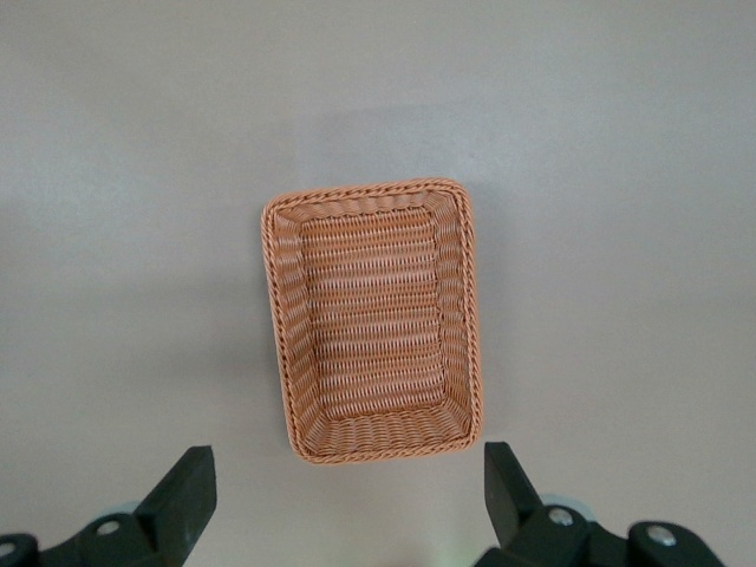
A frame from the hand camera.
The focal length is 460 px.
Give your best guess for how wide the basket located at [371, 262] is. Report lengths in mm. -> 244
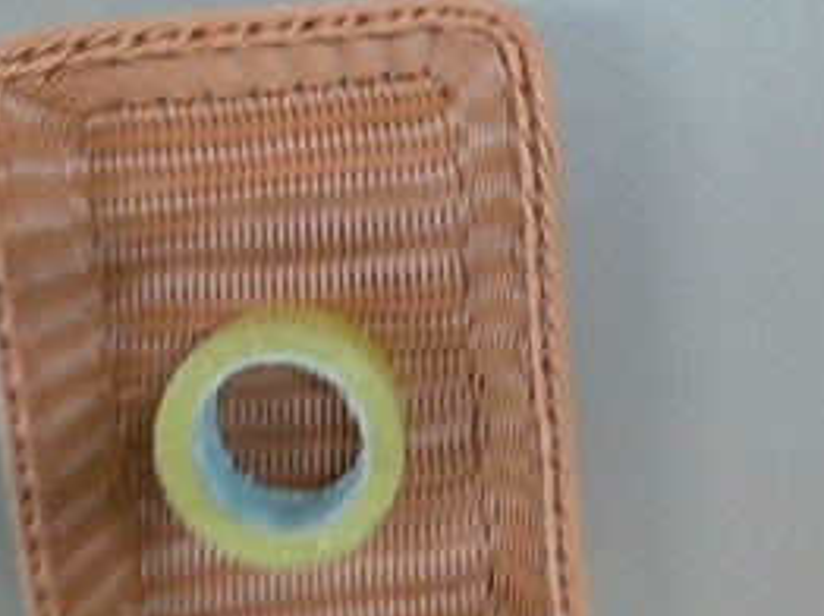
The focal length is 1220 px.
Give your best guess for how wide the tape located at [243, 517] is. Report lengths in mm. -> 110
